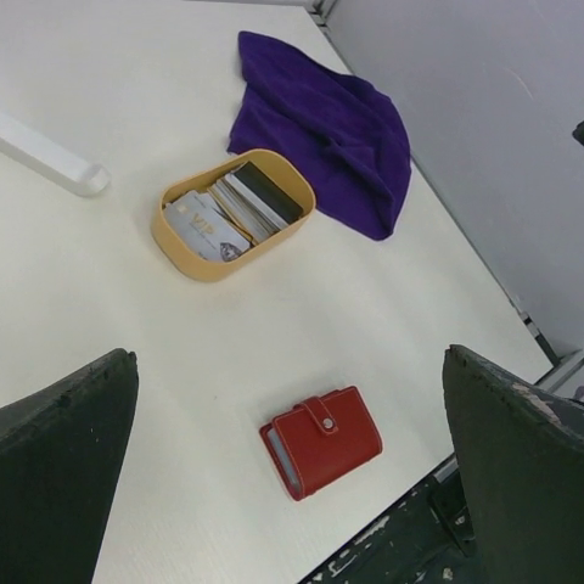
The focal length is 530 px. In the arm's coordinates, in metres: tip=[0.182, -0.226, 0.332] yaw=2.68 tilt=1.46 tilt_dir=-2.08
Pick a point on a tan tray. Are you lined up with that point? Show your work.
Tan tray: pixel (206, 270)
Where the gripper would land, going straight down: (104, 525)
Gap right in the image ≈ 0.050 m
Gap up in the image ≈ 0.228 m
Image right, in the arm's axes = (cos(yaw), sin(yaw)) = (cos(2.68), sin(2.68)) = (-0.895, 0.445)
Image up, in the arm's axes = (-sin(yaw), cos(yaw)) = (-0.445, -0.895)
Move = gap right × image right + gap up × image up = 0.050 × (-0.895, 0.445) + 0.228 × (-0.445, -0.895) = (-0.146, -0.182) m
New position = tip + move = (0.182, -0.226) + (-0.146, -0.182) = (0.036, -0.408) m
Distance to move = √((-0.146)² + (-0.182)²) = 0.233 m
Lined up (within 0.02 m)? 0.233 ≥ 0.02, so no
